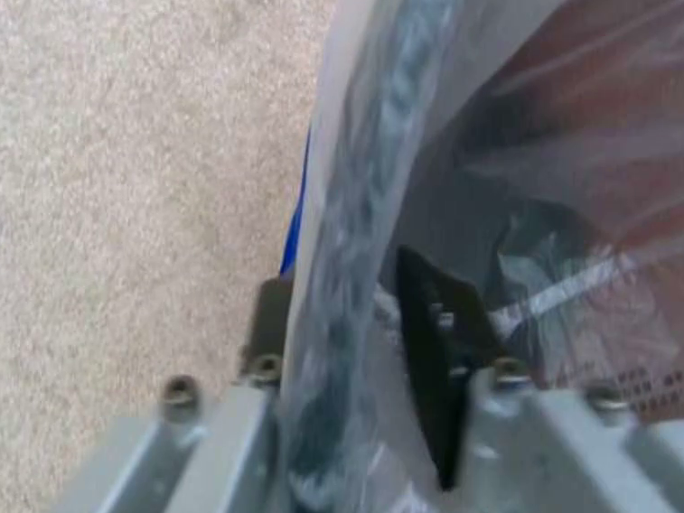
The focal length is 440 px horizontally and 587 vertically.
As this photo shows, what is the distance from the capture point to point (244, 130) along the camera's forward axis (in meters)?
0.303

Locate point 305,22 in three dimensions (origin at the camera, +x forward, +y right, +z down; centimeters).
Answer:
(30.2, -2.5, -11.9)

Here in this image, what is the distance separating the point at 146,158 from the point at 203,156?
39mm

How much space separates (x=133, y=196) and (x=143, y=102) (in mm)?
48

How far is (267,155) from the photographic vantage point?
30.5 centimetres

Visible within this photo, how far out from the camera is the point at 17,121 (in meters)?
0.287

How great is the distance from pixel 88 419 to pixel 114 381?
1.14 inches

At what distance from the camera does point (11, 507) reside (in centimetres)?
30.5

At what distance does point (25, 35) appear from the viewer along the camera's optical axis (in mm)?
283

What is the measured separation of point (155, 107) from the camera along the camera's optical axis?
0.295 m

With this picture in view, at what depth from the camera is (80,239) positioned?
11.67 inches

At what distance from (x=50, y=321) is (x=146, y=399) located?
78 millimetres

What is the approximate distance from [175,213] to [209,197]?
0.98 inches

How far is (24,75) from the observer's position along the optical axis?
0.934ft

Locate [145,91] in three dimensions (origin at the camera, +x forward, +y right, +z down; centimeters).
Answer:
(29.4, -13.3, -8.4)

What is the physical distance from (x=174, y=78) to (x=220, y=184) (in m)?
0.061

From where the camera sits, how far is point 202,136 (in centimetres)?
30.0

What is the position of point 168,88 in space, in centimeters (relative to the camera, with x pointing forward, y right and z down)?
(29.5, -11.8, -8.5)
